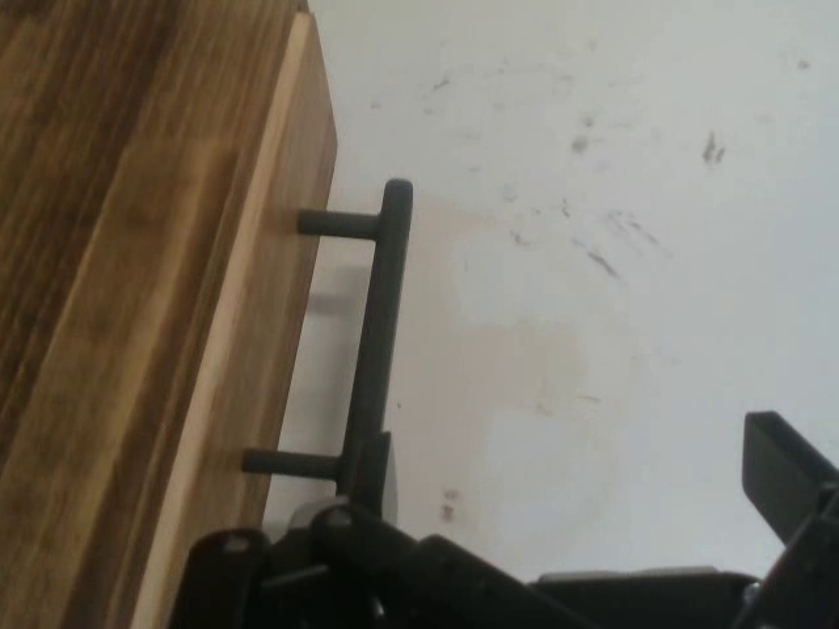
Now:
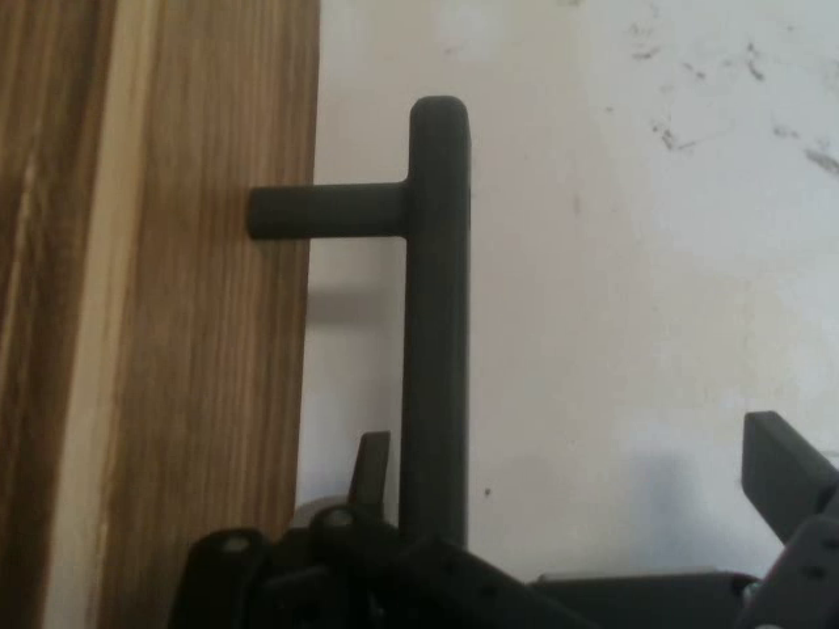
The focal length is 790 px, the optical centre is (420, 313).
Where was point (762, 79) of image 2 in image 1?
[568, 217]
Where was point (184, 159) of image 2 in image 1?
[284, 176]
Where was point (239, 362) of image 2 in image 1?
[283, 288]
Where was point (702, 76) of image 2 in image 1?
[538, 212]
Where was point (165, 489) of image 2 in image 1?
[257, 307]
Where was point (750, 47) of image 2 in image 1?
[564, 201]
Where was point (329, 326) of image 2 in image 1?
[318, 315]
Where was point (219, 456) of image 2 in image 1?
[271, 322]
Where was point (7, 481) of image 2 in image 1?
[213, 261]
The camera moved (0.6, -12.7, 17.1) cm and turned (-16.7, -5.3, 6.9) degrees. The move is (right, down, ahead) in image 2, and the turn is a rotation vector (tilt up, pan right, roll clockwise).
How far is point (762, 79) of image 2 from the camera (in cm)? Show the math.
In image 1: (568, 217)
Lens distortion: small
Without the rotation = (568, 217) rotated by (16.7, 5.3, -6.9) degrees = (633, -62)
Shift in y = -62 − 79 = -141 px
Pixels from centre = -62 − 313 = -375 px
Depth = (focal length × move down − pixels from centre × move ahead) / shift = (790 × (-12.7) − (-375) × 17.1) / (-141) = (-10033 − (-6412.5)) / (-141) = -3620.5 / (-141) = 25.7 cm
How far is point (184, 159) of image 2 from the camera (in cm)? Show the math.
In image 1: (284, 176)
Lens distortion: small
Without the rotation = (284, 176) rotated by (16.7, 5.3, -6.9) degrees = (318, -62)
Shift in y = -62 − 159 = -221 px
Pixels from centre = -62 − 313 = -375 px
Depth = (focal length × move down − pixels from centre × move ahead) / shift = (790 × (-12.7) − (-375) × 17.1) / (-221) = (-10033 − (-6412.5)) / (-221) = -3620.5 / (-221) = 16.4 cm
